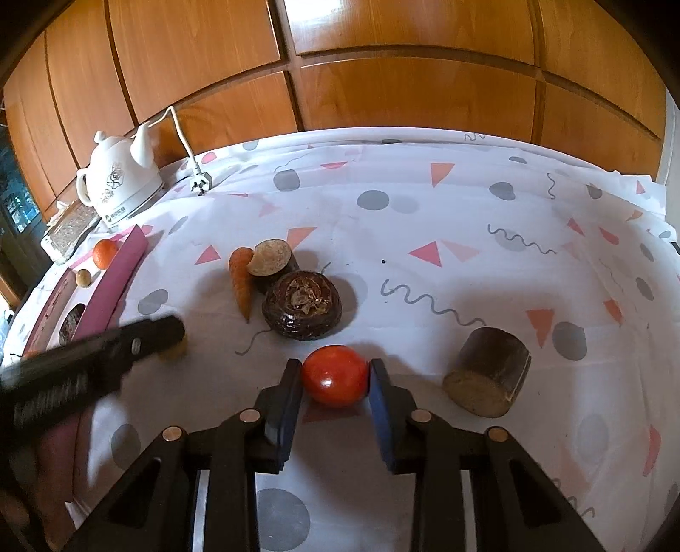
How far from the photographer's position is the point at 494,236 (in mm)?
181

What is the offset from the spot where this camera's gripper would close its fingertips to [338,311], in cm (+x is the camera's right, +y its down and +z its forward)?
(0.1, -2.8, 1.1)

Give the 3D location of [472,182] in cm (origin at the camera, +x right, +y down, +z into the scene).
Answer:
(13.9, -11.4, 21.8)

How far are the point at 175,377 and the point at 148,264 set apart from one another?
5.85 inches

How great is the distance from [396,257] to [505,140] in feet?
1.01

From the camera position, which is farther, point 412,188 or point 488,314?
point 412,188

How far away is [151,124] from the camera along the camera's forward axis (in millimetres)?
356

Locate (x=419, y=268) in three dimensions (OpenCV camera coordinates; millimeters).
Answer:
(57, -19, 168)

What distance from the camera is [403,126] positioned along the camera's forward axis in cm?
32.2

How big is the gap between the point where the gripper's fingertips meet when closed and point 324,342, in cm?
1.7

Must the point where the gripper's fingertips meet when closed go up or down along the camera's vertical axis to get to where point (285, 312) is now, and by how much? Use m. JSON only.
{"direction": "up", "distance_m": 0.028}

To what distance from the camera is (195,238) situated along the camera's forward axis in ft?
0.75

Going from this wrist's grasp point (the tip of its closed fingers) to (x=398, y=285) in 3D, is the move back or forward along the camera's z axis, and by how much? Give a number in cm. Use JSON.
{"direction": "forward", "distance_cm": 3.2}

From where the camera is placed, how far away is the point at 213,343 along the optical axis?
147mm

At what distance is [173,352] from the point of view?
0.438 feet

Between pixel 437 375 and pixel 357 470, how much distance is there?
5.9cm

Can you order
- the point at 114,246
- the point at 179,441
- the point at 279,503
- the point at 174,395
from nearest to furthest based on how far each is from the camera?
the point at 179,441 → the point at 279,503 → the point at 174,395 → the point at 114,246

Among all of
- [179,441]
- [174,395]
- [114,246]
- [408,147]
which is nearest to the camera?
[179,441]

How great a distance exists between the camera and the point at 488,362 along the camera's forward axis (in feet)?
0.29

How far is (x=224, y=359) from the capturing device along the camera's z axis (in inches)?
5.46

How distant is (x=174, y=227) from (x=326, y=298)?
22.6 centimetres

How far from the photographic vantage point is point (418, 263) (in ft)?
0.57

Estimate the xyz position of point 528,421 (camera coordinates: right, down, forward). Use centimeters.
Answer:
(9.5, 6.1, 9.0)

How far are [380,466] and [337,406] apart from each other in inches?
1.33

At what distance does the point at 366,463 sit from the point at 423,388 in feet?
0.15

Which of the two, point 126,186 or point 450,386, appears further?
point 126,186
